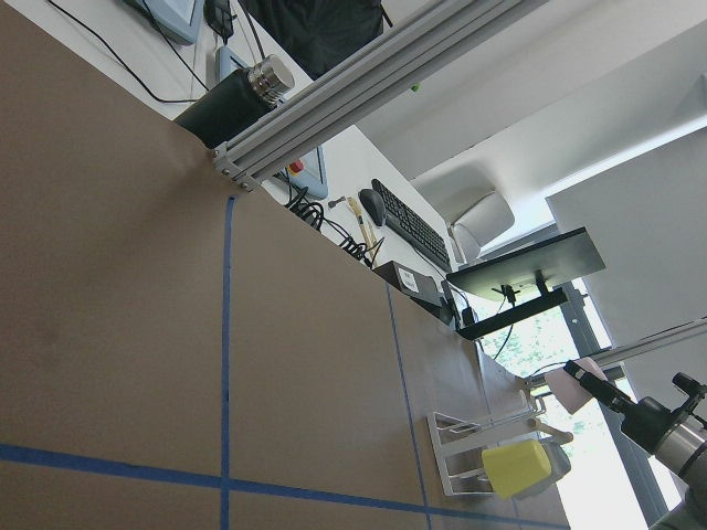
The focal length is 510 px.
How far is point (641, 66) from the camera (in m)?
2.175
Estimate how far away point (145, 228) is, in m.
0.510
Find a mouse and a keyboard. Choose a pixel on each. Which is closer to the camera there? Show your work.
Mouse: at (371, 201), depth: about 131.3 cm
Keyboard: at (403, 220), depth: about 148.9 cm
Compare the depths: 131.3 < 148.9
Answer: mouse
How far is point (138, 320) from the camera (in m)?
0.459
